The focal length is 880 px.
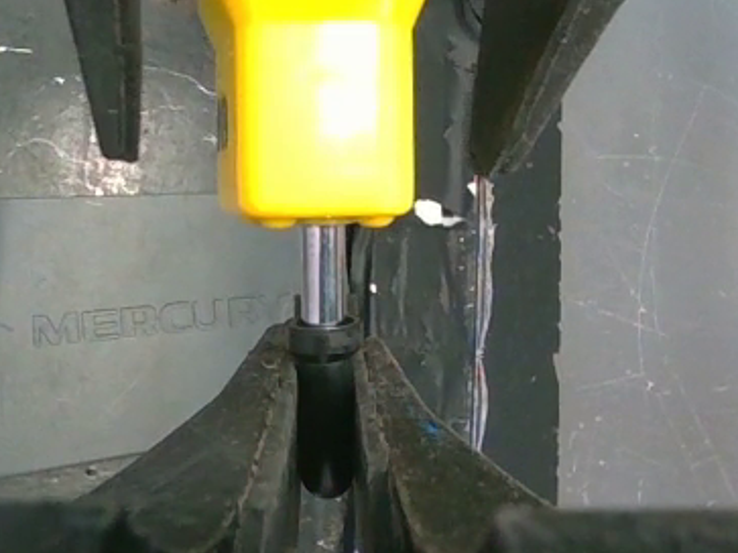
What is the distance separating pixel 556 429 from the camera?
1.544ft

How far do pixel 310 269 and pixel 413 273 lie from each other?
1.052ft

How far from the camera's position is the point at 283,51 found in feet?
0.345

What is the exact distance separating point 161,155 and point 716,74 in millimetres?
384

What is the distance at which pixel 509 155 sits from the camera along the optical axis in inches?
5.83

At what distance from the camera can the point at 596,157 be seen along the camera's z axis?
507mm

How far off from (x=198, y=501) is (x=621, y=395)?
45.0 centimetres

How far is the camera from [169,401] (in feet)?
1.109

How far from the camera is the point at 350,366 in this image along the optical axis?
122 mm

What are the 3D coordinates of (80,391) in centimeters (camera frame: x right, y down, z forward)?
(-10.6, 4.2, 32.1)

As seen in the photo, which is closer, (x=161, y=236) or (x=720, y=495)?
(x=161, y=236)

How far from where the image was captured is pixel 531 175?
47.9 centimetres

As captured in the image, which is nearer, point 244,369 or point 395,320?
point 244,369

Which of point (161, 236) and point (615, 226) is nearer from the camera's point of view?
point (161, 236)

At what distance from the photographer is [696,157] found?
55.5 cm

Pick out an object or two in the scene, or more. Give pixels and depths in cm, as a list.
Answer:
- key (318, 84): 10.6 cm

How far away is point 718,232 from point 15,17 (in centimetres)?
42.7

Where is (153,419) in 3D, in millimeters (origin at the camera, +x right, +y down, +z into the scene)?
(-82, 54, 334)
